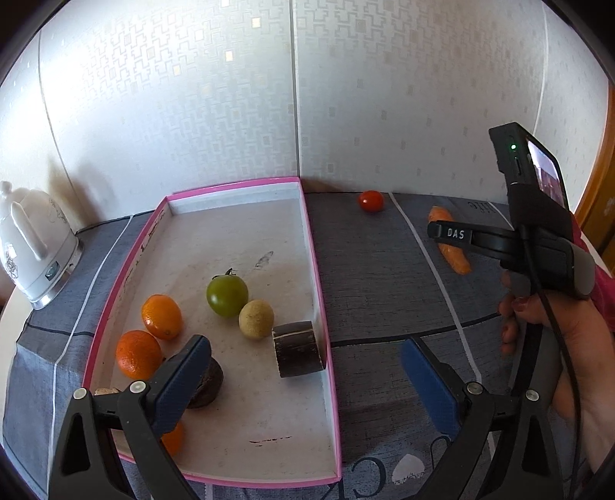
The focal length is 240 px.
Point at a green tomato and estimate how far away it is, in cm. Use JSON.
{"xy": [227, 296], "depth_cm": 16.5}
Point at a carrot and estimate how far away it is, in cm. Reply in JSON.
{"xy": [456, 254], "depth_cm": 19.8}
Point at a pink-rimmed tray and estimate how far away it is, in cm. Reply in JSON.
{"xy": [316, 293], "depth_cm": 17.0}
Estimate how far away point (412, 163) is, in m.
0.27
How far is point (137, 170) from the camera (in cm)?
24.8
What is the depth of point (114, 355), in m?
0.15
